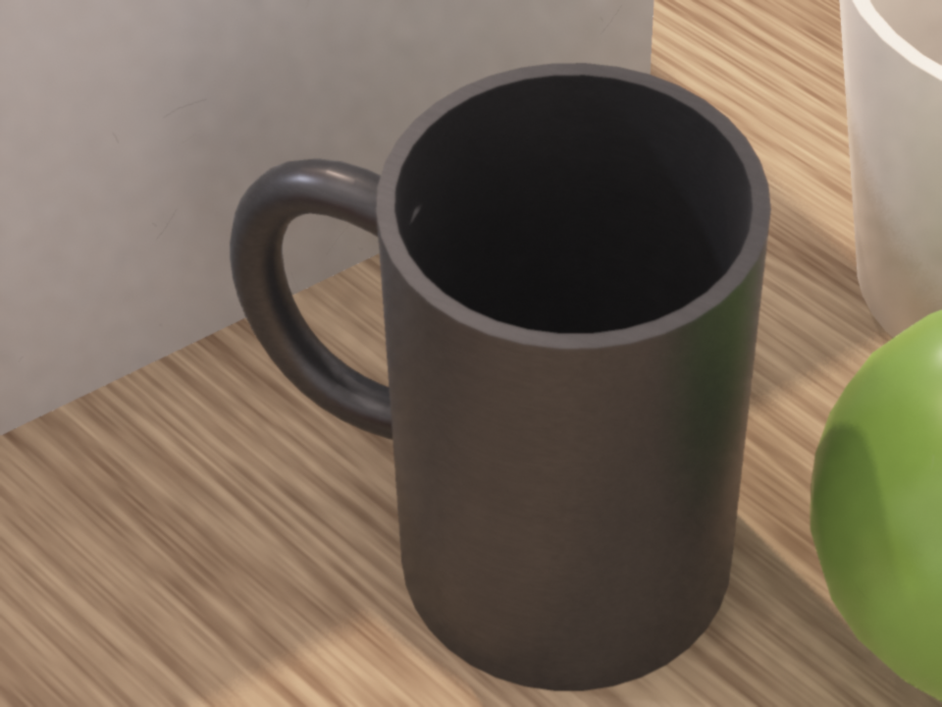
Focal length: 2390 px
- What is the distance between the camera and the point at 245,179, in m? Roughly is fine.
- Looks like 0.49m.
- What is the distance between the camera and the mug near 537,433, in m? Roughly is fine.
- Looks like 0.39m.
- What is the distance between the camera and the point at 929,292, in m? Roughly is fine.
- Looks like 0.48m.
